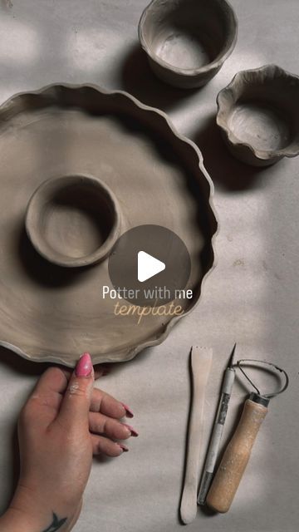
- Depth to the clay cylinder cup seen at x=73, y=220, please. Reply in plain English.
- The z-distance from the camera to the clay cylinder cup seen at x=73, y=220 is 71.3 centimeters.
- What depth does the camera see the metal wire loop at? Reply in plain English.
- Looking through the camera, the metal wire loop is about 73.3 centimeters away.
- What's the camera's distance to the wooden clay rib tool seen at x=195, y=430? Reply in plain English.
- The range from the camera to the wooden clay rib tool seen at x=195, y=430 is 71.3 centimeters.
- Tell me the distance from the camera to pixel x=141, y=325. Reply in plain English.
- The distance between the lens and pixel x=141, y=325 is 68.7 centimeters.
